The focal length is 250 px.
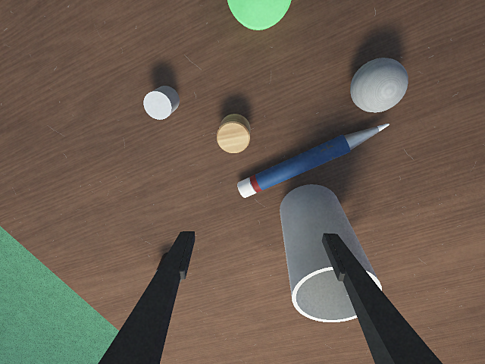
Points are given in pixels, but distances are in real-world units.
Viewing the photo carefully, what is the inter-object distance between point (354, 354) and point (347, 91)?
17.31 inches

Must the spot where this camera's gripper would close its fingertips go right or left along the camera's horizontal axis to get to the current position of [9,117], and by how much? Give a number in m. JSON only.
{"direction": "left", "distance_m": 0.234}

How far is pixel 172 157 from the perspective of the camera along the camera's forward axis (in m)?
0.26

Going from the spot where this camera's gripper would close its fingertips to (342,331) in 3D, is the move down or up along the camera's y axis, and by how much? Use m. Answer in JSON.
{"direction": "down", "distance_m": 0.208}

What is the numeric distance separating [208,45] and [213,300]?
1.081 feet

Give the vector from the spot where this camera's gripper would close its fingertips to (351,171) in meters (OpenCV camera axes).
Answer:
(0.103, -0.038, 0.130)

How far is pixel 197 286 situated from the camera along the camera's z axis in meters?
0.36

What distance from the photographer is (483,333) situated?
0.38m

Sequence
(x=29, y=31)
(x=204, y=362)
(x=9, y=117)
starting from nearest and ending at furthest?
(x=29, y=31)
(x=9, y=117)
(x=204, y=362)

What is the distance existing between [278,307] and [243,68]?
1.075ft

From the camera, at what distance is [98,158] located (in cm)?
26.3

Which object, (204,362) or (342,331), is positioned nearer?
(342,331)

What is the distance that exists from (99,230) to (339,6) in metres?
0.34

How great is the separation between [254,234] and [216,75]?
18.2 cm

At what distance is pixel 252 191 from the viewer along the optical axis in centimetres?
25.4

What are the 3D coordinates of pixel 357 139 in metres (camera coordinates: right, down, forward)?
(0.102, -0.037, 0.226)

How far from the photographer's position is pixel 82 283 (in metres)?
0.37

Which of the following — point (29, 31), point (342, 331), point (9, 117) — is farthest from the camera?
point (342, 331)

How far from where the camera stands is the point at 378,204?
0.906 feet

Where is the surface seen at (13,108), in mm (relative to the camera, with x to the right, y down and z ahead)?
(-217, -70, 240)

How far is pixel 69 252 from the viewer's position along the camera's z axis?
334 mm

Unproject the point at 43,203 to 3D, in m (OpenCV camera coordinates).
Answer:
(-0.232, 0.025, 0.296)

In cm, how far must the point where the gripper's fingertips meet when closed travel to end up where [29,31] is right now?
25.0

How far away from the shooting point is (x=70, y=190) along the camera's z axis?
28.5 cm

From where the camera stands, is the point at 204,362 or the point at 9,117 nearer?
the point at 9,117

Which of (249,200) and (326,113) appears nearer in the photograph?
(326,113)

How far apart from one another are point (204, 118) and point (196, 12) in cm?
8.3
